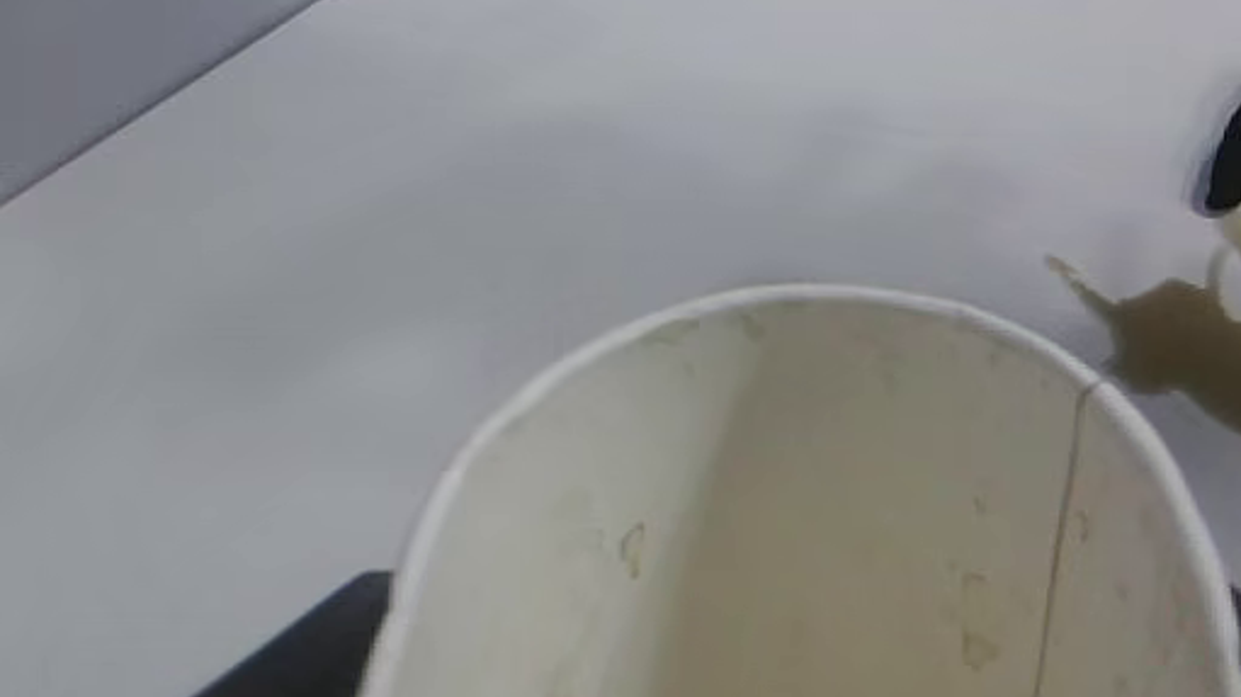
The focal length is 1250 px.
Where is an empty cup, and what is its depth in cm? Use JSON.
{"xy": [802, 615], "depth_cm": 16.3}
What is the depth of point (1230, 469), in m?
0.29
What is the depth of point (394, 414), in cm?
29.3
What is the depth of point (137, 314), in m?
0.31
